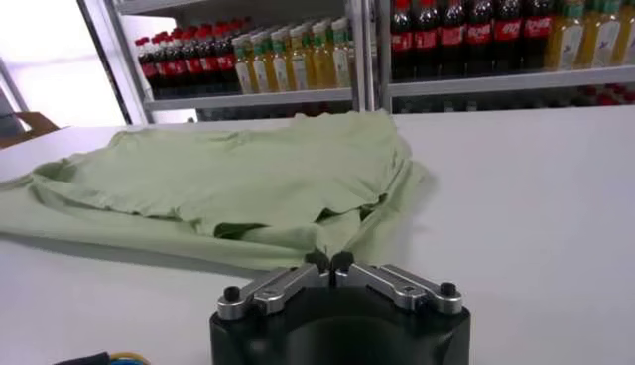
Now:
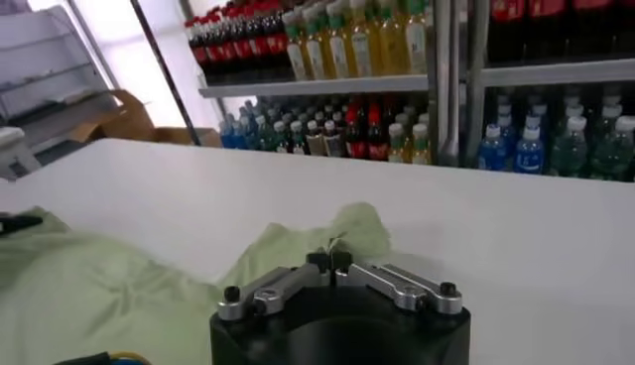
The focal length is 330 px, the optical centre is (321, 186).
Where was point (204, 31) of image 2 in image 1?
[156, 49]
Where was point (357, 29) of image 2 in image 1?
[295, 52]
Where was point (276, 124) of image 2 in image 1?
hidden
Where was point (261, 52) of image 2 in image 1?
[211, 68]
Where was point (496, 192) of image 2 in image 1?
[400, 120]
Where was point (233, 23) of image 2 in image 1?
[185, 43]
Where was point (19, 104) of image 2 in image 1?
out of view
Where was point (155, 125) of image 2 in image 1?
hidden
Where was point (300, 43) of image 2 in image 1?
[247, 62]
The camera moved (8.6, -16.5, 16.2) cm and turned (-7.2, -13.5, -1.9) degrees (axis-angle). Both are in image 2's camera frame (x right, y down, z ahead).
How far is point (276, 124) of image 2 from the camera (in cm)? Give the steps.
In image 1: hidden, so can't triangulate
Estimated depth ~ 115.7 cm
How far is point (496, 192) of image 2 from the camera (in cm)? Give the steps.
In image 1: (400, 120)
Lens distortion: small
With the camera's turn undone = (400, 120) rotated by (7.2, 13.5, 1.9) degrees = (497, 71)
Disparity in y = 71 - 192 = -121 px
Pixels from centre = 71 - 186 = -115 px
Depth = (focal length * move down - pixels from centre * move ahead) / disparity = (330 * (-16.5) - (-115) * 16.2) / (-121) = (-5445 - (-1863)) / (-121) = -3582 / (-121) = 29.6 cm
